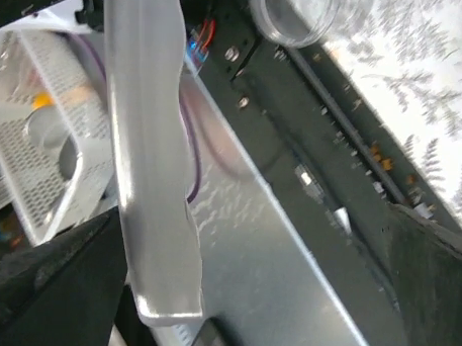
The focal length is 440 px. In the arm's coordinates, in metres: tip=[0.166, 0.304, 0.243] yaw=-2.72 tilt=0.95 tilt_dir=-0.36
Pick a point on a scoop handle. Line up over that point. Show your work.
Scoop handle: pixel (151, 145)
Where the gripper would land: (257, 213)
Error right in the picture: about -0.007 m
Error up in the picture: about 0.029 m
Picture right, in the arm's axes = (cos(yaw), sin(yaw)) = (cos(-2.72), sin(-2.72)) = (-0.912, -0.409)
Picture up, in the arm's axes = (-sin(yaw), cos(yaw)) = (0.409, -0.912)
Move = error right * picture right + error up * picture up = -0.007 * (-0.912, -0.409) + 0.029 * (0.409, -0.912) = (0.018, -0.024) m
Goal = tip + move = (0.166, 0.304) + (0.018, -0.024) = (0.184, 0.280) m
Distance to move = sqrt(0.018^2 + (-0.024)^2) = 0.030 m
Lined up before moving (within 0.02 m)? 0.030 >= 0.02, so no
